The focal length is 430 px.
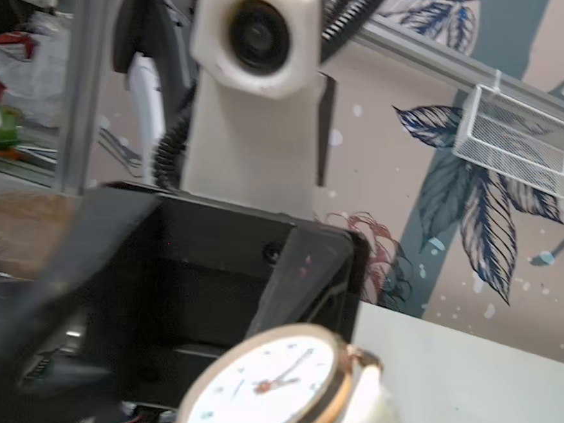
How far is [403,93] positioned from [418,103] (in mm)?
28

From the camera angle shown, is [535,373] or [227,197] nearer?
[227,197]

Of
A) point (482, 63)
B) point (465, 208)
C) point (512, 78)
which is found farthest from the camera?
point (465, 208)

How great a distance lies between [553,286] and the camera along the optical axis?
66.5 centimetres

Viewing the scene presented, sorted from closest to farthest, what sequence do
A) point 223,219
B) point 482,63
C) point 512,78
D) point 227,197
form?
point 223,219 → point 227,197 → point 512,78 → point 482,63

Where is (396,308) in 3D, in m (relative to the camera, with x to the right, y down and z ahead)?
(0.200, 0.157, 0.730)

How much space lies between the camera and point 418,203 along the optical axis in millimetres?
663

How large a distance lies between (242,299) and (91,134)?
0.602m

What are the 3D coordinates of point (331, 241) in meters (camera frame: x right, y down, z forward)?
(0.018, 0.009, 0.149)

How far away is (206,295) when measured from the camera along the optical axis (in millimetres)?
167

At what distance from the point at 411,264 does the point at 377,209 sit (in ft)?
0.355

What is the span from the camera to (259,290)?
0.163 meters

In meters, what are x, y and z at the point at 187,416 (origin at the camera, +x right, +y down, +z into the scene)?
(-0.015, 0.033, 0.083)

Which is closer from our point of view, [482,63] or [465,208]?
[482,63]

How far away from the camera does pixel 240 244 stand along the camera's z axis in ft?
0.524

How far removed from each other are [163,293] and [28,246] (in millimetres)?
398

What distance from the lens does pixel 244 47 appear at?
5.64 inches

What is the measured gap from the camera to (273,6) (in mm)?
135

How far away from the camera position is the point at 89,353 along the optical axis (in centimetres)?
15.1

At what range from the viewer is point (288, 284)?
0.421 feet

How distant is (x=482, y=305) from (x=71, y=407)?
2.317ft

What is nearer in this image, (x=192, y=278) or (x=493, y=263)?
(x=192, y=278)

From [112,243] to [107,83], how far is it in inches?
23.61
